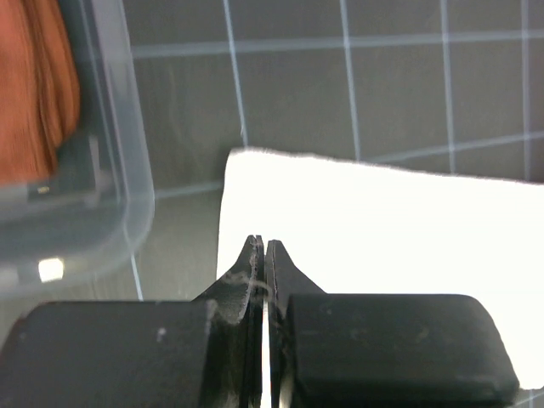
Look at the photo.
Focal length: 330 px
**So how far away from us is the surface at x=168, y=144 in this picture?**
0.263 m

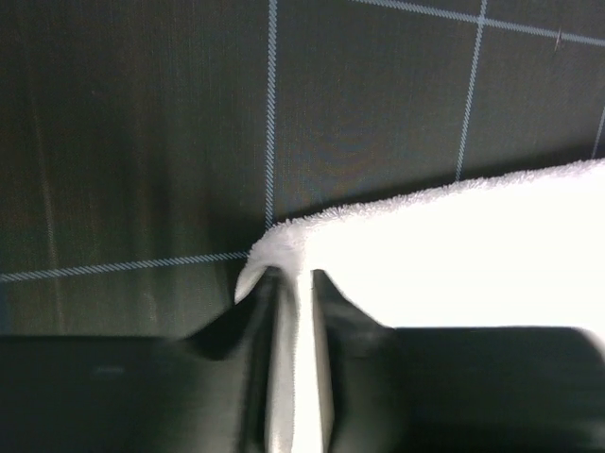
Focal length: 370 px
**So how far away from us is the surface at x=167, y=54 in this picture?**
0.131 m

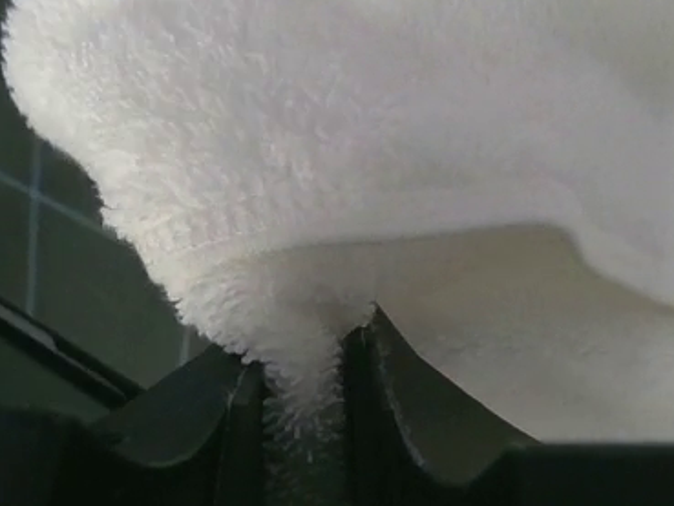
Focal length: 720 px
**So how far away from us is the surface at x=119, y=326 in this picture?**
0.341 m

